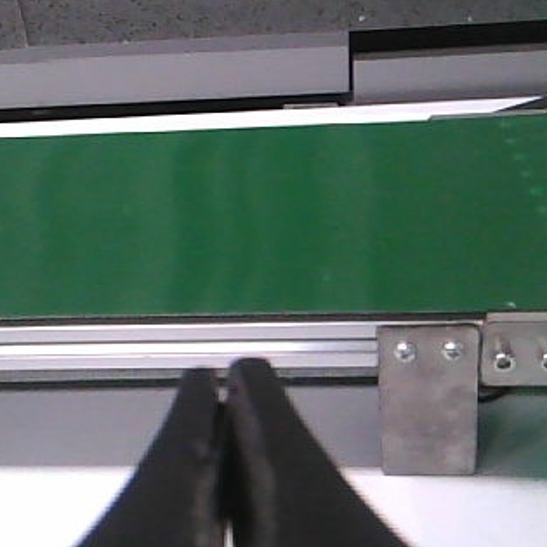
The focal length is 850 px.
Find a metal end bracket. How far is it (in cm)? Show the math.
Position in the image: (433, 396)
Opposite edges: (379, 400), (476, 400)
Size in pixels = 476 - 379 = 97 px
Real size ≈ 3.3 cm
Depth = focal length × real size / size in pixels = 850 × 3.3 / 97 = 28.9 cm
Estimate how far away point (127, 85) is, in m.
0.613
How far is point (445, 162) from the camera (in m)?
0.373
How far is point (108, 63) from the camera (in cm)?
60.4
